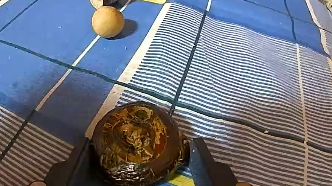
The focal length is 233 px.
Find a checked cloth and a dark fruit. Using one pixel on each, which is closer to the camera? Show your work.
Checked cloth: pixel (259, 59), depth ≈ 16.7 cm
Dark fruit: pixel (140, 145), depth ≈ 9.9 cm
Compare the depths: 9.9 < 16.7
Closer to the camera: dark fruit
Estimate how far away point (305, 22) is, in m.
0.207
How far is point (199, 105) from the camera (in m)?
0.141
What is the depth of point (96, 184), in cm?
10.7
